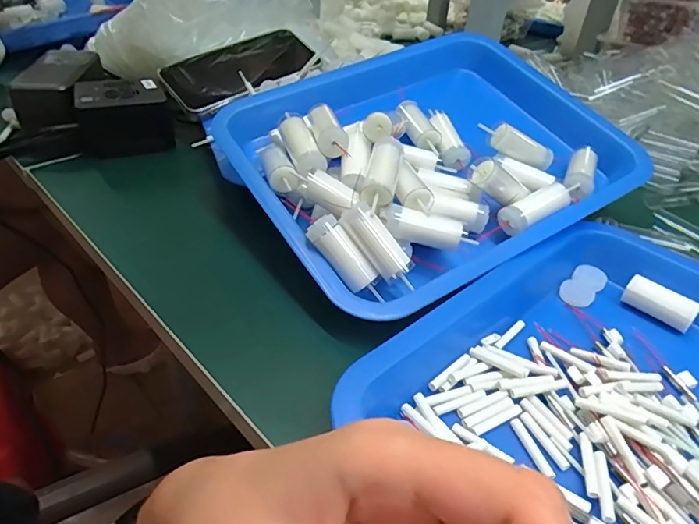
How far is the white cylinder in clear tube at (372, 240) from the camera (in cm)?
28.8
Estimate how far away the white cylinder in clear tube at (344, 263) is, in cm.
29.1
